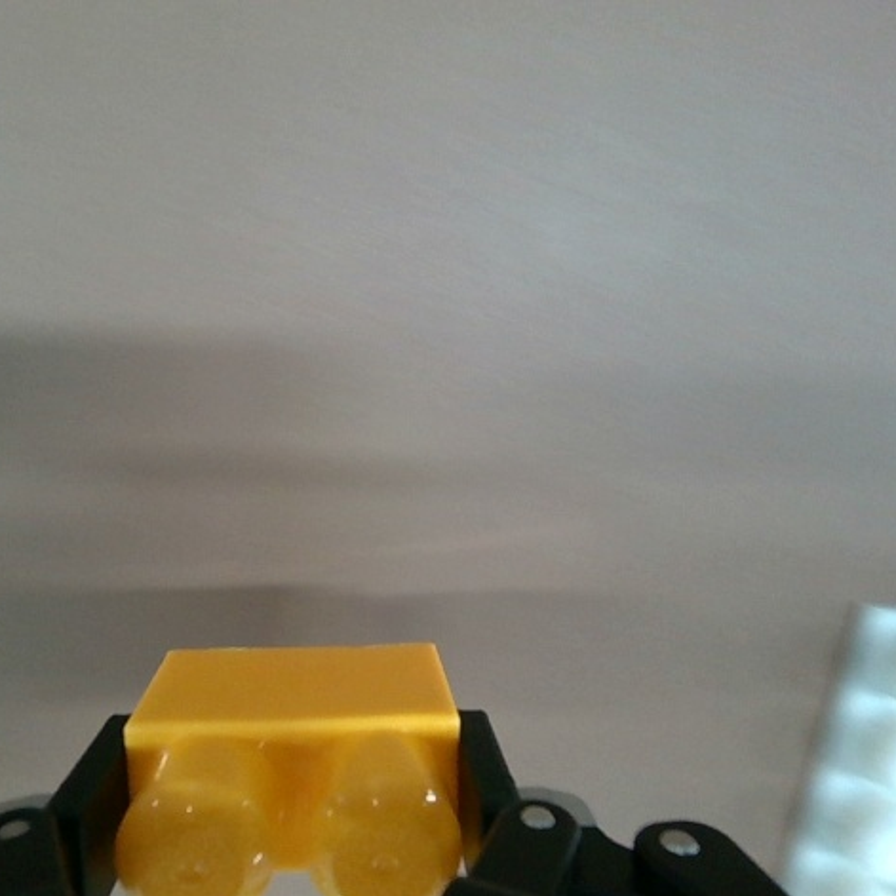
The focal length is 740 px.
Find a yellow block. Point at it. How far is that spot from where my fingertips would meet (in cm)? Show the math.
Where the fingertips would meet: pixel (300, 743), depth ≈ 16.4 cm
Yellow block: pixel (299, 756), depth ≈ 13.9 cm
Ahead = object depth − fingertip depth = 13.9 − 16.4 = -2.5 cm
Right of the fingertips ≈ 0.2 cm
Down from the fingertips ≈ -0.7 cm
Distance = √(ahead² + right² + down²) = √((-2.5)² + 0.2² + (-0.7)²) = 2.6 cm
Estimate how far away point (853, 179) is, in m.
0.218
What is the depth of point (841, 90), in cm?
21.2
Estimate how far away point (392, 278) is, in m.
0.212
